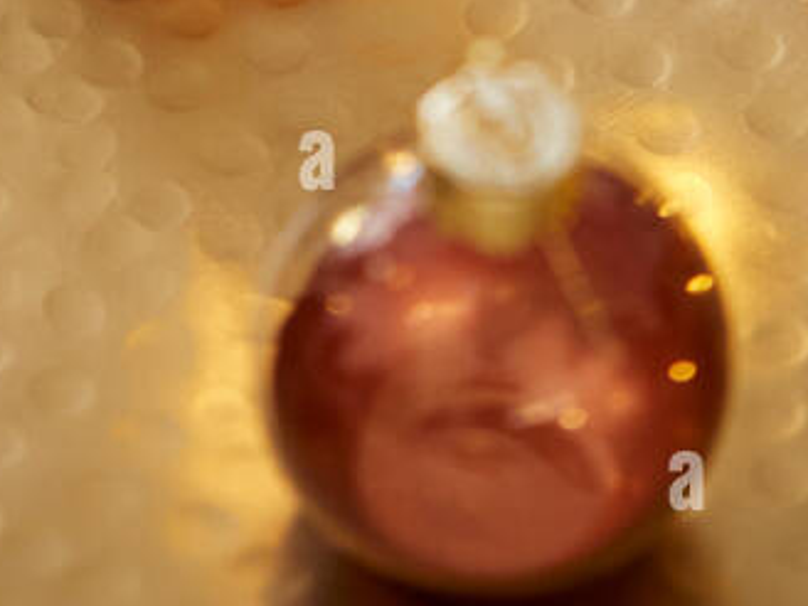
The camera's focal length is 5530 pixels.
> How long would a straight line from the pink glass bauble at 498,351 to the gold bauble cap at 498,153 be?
The real-world distance between the pink glass bauble at 498,351 and the gold bauble cap at 498,153 is approximately 1.3 cm.
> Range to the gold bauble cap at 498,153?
The z-distance from the camera to the gold bauble cap at 498,153 is 36.0 cm.
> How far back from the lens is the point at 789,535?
The estimated depth of the point at 789,535 from the camera is 37.9 cm.
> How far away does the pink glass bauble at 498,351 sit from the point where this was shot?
By my estimate, the pink glass bauble at 498,351 is 36.1 cm from the camera.
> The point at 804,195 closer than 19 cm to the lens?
no
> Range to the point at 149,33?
From the viewpoint of this photo, the point at 149,33 is 40.4 cm away.
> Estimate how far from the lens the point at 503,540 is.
The image puts the point at 503,540 at a depth of 36.5 cm.
